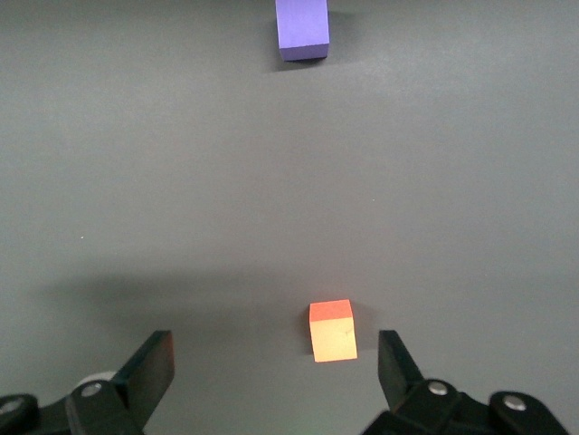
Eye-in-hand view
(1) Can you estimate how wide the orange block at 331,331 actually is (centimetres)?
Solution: 6 cm
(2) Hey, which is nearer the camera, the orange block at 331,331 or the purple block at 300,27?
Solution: Looks like the purple block.
